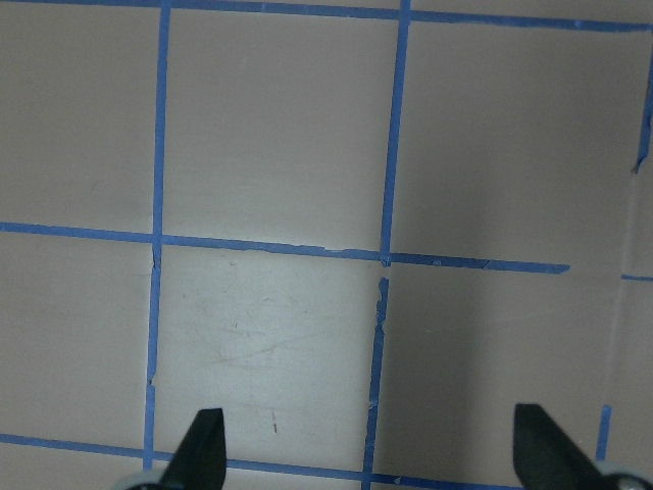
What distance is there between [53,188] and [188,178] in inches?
5.77

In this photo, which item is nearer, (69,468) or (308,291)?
(308,291)

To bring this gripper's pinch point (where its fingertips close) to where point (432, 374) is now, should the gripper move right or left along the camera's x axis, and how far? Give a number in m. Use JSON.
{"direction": "right", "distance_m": 0.096}

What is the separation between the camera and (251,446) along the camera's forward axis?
1.693 feet

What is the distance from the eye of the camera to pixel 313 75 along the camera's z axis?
47.6 cm

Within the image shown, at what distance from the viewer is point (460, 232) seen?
48.3cm

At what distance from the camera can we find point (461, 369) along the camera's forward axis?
49.5 cm

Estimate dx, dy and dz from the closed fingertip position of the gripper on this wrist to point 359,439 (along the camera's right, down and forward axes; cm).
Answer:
(2.0, 14.9, 34.8)

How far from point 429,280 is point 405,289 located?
2.6cm

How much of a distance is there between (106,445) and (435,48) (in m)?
0.55

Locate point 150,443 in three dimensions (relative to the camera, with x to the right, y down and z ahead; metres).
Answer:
(-0.197, 0.217, 0.522)

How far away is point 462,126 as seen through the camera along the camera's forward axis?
0.47 metres

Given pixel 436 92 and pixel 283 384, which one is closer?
pixel 436 92

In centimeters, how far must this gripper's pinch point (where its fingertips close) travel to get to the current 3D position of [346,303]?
33.6

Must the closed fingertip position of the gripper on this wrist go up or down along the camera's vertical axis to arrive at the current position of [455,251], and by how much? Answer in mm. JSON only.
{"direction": "up", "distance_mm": 53}

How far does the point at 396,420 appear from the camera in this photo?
0.50 metres

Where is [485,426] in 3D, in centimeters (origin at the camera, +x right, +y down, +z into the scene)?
(16.5, 18.9, 50.0)

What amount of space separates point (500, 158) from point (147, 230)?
1.218ft

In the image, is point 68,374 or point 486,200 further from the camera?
point 68,374

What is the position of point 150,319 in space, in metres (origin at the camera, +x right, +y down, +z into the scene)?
(-0.192, 0.077, 0.509)

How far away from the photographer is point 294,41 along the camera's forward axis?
18.67 inches

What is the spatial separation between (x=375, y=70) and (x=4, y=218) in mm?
424

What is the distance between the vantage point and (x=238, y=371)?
50.9cm

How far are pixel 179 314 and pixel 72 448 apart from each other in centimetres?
20.0

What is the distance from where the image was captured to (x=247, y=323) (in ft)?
1.65
